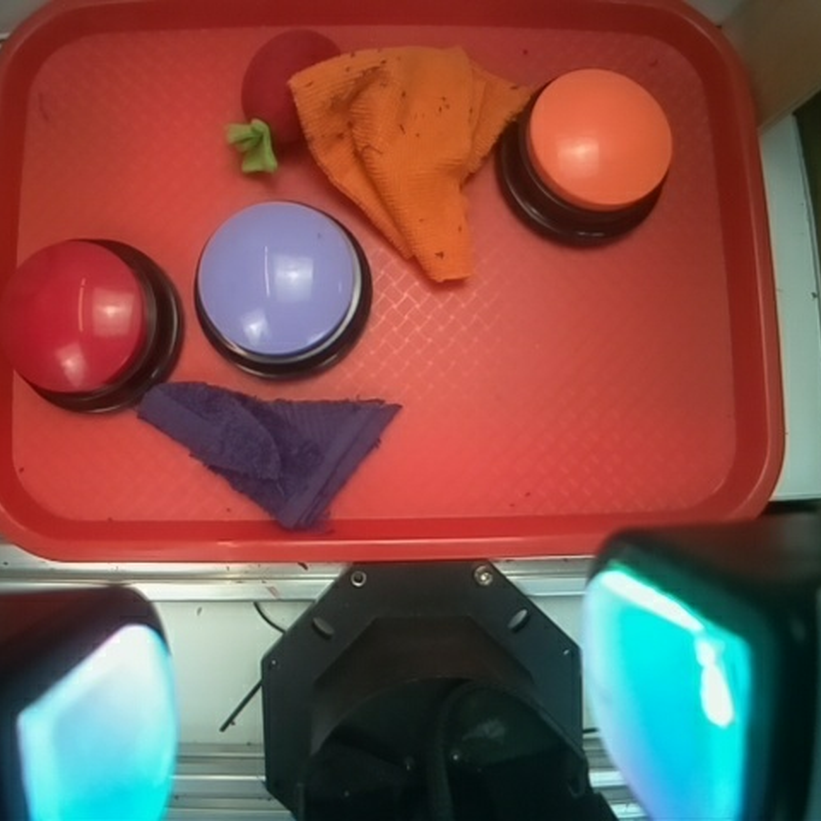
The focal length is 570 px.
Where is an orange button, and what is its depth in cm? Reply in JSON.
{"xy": [599, 141], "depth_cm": 25.9}
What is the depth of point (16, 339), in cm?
26.2
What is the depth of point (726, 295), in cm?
29.7
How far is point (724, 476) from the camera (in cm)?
29.3
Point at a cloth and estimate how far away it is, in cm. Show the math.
Pixel: (404, 147)
Endpoints: (296, 114), (472, 174)
Apparent size = sqrt((472 - 296)**2 + (174 - 114)**2) = 186 px
Physical size ~ 9.0 cm
Depth = focal length * physical size / apparent size = 570 * 9.0 / 186 = 27.6 cm
